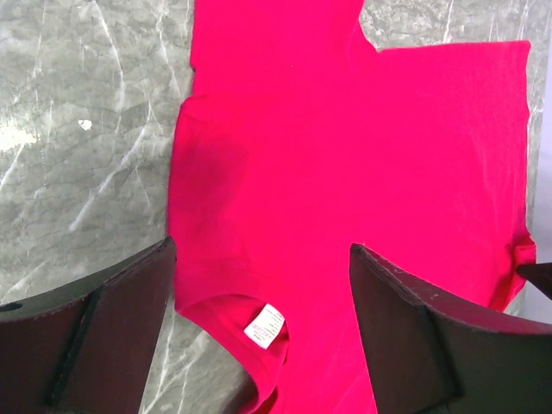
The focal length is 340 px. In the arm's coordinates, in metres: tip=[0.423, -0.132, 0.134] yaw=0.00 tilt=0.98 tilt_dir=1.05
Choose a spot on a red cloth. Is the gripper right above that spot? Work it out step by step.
Red cloth: at (321, 142)
Going straight down, the gripper lands at: (172, 223)
Gap right in the image ≈ 0.140 m
Gap up in the image ≈ 0.067 m
Image right, in the arm's axes = (cos(yaw), sin(yaw)) = (cos(0.00), sin(0.00)) = (1.000, 0.000)
Image up, in the arm's axes = (-sin(yaw), cos(yaw)) = (0.000, 1.000)
Move = gap right · image right + gap up · image up = 0.140 · (1.000, 0.000) + 0.067 · (0.000, 1.000) = (0.140, 0.067) m
Goal = tip + move = (0.423, -0.132) + (0.140, 0.067) = (0.563, -0.065) m
Length of the move = √(0.140² + 0.067²) = 0.155 m
Lined up (within 0.02 m)? 0.155 ≥ 0.02, so no
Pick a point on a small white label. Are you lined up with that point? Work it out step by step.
Small white label: at (265, 327)
Going straight down, the gripper lands at: (172, 223)
Gap right in the image ≈ 0.077 m
Gap up in the image ≈ -0.095 m
Image right, in the arm's axes = (cos(yaw), sin(yaw)) = (cos(0.00), sin(0.00)) = (1.000, 0.000)
Image up, in the arm's axes = (-sin(yaw), cos(yaw)) = (0.000, 1.000)
Move = gap right · image right + gap up · image up = 0.077 · (1.000, 0.000) + (-0.095) · (0.000, 1.000) = (0.077, -0.095) m
Goal = tip + move = (0.423, -0.132) + (0.077, -0.095) = (0.500, -0.227) m
Length of the move = √(0.077² + (-0.095)²) = 0.122 m
Lined up (within 0.02 m)? 0.122 ≥ 0.02, so no
